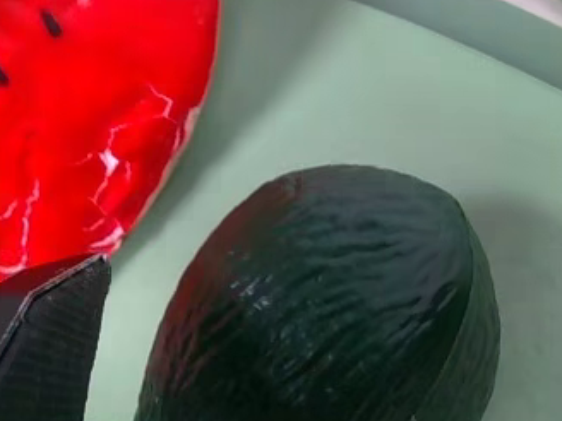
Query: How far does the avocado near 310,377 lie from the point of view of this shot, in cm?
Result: I'd say 9.2cm.
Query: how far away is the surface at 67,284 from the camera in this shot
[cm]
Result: Around 8.4cm.
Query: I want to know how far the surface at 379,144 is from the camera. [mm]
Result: Maybe 158mm.
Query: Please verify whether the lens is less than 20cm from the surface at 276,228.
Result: Yes.
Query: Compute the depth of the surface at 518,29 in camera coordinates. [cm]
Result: Looks like 16.1cm.
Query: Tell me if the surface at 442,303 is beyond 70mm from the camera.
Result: Yes.
